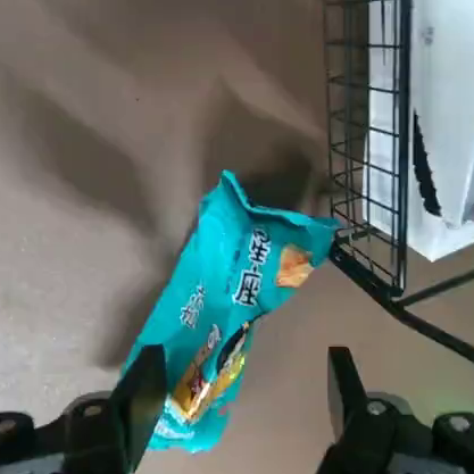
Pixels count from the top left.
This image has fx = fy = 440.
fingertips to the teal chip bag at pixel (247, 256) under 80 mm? yep
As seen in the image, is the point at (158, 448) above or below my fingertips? below
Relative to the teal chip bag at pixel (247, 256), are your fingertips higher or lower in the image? lower
